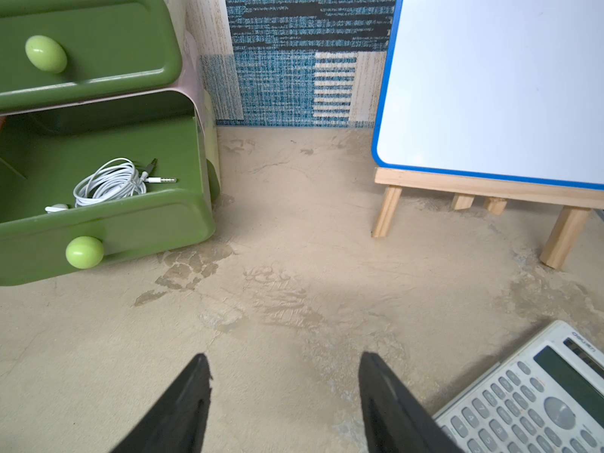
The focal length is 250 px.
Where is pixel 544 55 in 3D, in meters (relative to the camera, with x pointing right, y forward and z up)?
(0.193, 0.215, 0.128)

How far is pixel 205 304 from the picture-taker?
10.58 inches

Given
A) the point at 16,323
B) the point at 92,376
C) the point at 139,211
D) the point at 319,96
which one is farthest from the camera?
the point at 319,96

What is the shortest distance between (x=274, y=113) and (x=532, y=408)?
0.510 meters

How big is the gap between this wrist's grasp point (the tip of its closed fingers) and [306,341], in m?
0.161

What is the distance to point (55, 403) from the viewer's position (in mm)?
211

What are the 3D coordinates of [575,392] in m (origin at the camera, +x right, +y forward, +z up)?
(0.212, 0.214, -0.120)

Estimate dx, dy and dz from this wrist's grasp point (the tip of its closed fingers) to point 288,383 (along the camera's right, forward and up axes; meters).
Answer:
(-0.007, 0.130, -0.079)

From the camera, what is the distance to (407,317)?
0.262 m

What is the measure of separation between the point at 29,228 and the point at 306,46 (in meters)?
0.431

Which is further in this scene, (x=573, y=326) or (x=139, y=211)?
(x=573, y=326)

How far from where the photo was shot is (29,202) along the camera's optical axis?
24.4 cm

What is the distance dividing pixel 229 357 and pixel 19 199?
0.260 metres

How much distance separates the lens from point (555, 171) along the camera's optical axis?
24.8 cm

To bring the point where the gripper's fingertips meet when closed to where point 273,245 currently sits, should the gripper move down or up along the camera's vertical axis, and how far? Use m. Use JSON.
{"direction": "up", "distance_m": 0.028}

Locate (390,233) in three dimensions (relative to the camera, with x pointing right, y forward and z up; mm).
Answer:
(110, 328, -7)

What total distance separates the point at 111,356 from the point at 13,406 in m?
0.081

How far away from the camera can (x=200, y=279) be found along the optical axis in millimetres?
286

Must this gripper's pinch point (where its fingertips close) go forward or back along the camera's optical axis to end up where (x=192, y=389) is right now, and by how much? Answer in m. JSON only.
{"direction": "back", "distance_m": 0.019}

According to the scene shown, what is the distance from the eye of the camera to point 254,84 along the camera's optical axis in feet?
1.544

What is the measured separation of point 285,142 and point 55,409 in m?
0.420

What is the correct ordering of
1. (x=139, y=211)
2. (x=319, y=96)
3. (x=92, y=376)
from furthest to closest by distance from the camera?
(x=319, y=96)
(x=92, y=376)
(x=139, y=211)

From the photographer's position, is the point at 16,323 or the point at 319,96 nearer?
the point at 16,323

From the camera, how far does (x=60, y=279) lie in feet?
0.934

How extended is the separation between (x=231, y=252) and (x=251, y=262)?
29 millimetres

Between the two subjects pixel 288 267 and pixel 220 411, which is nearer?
pixel 220 411

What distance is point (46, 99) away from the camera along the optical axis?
21.6cm
